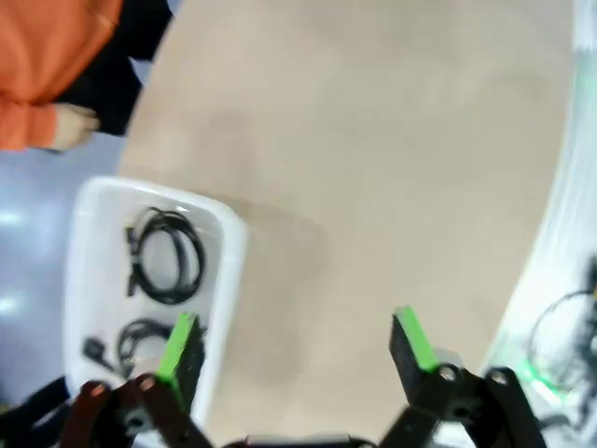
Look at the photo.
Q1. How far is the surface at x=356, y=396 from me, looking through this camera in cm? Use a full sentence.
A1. The surface at x=356, y=396 appears at a camera distance of 42.6 centimeters.

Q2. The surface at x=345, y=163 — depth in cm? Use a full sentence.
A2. Relative to the camera, the surface at x=345, y=163 sits at a depth of 40.8 centimeters.

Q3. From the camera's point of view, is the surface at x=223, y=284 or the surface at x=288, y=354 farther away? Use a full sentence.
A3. Out of the surface at x=288, y=354 and the surface at x=223, y=284, the one further from the camera is the surface at x=288, y=354.

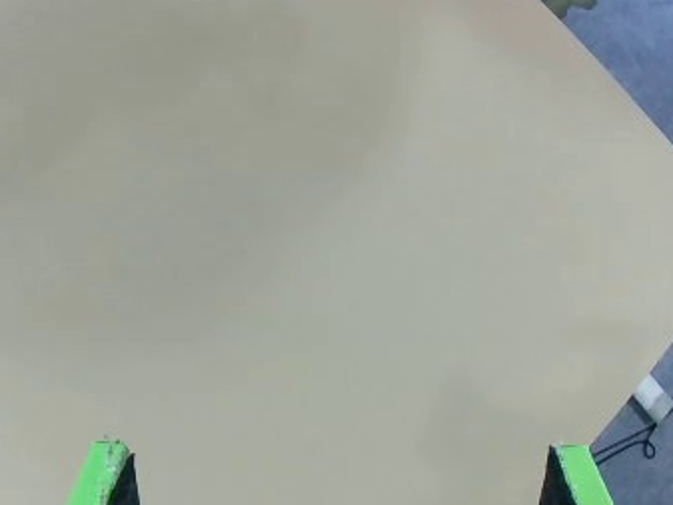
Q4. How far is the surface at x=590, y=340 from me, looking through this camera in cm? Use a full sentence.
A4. The surface at x=590, y=340 appears at a camera distance of 49.8 centimeters.

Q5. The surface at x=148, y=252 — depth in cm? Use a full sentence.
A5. Relative to the camera, the surface at x=148, y=252 sits at a depth of 45.8 centimeters.

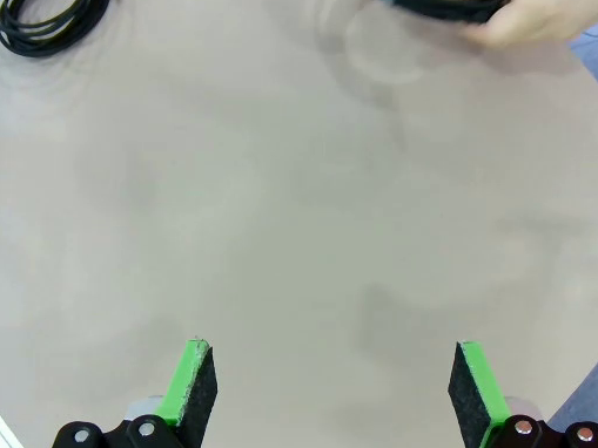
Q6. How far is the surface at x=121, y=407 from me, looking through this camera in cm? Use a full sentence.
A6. The surface at x=121, y=407 appears at a camera distance of 28.6 centimeters.

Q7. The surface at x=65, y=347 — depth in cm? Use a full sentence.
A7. Relative to the camera, the surface at x=65, y=347 sits at a depth of 29.1 centimeters.

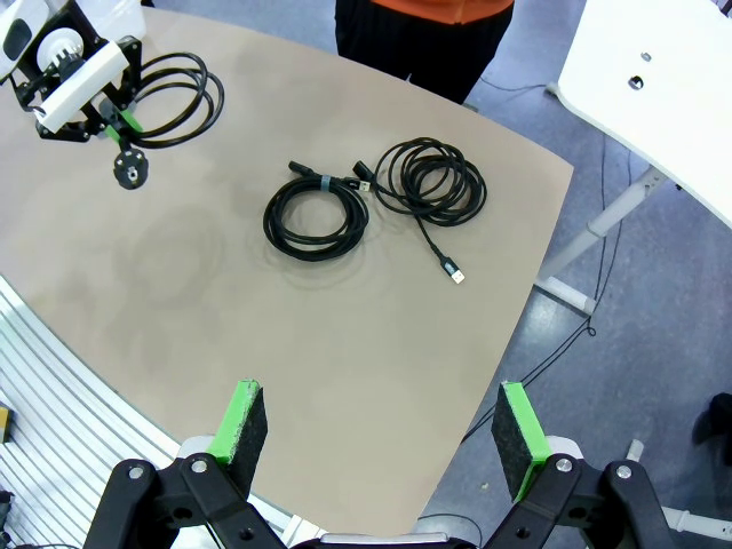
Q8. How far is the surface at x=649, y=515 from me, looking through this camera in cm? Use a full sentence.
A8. The surface at x=649, y=515 appears at a camera distance of 6.9 centimeters.

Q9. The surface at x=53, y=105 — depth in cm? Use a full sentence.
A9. Relative to the camera, the surface at x=53, y=105 sits at a depth of 20.9 centimeters.

